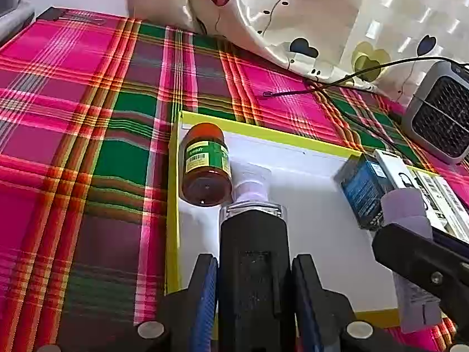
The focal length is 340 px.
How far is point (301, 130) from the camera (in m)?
0.357
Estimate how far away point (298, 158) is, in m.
0.280
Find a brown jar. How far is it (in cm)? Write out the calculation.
Location: (207, 166)
Endpoints: (183, 164), (229, 164)
Size in pixels = 229 − 183 = 46 px
Actual size ≈ 2.8 cm
Depth = focal length × actual size / size in pixels = 340 × 2.8 / 46 = 20.7 cm
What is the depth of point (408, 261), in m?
0.128
